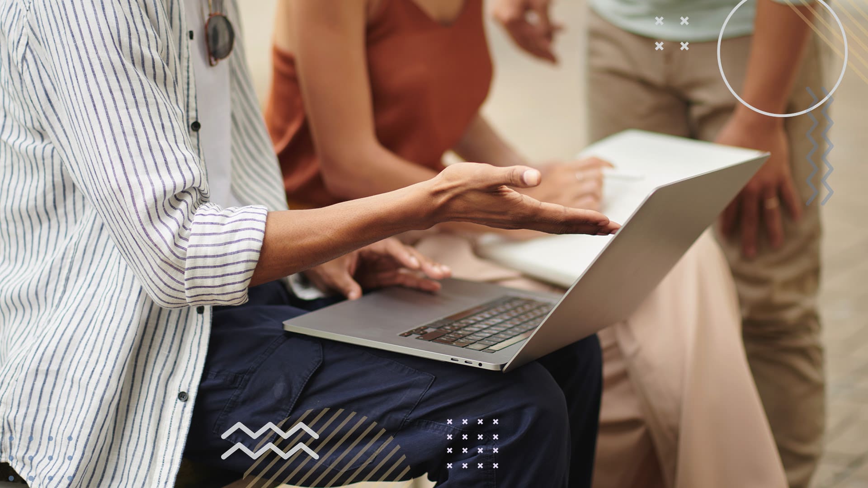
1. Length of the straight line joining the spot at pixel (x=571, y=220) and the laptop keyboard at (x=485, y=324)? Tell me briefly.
Straight line: 16cm.
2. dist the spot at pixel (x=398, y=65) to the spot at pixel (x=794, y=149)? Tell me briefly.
Best guess: 44cm.
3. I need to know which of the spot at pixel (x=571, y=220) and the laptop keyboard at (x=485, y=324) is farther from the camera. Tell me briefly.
The laptop keyboard at (x=485, y=324).
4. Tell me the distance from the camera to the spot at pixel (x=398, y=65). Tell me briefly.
Approximately 116cm.
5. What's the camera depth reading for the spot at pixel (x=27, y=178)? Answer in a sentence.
The spot at pixel (x=27, y=178) sits about 89cm away.
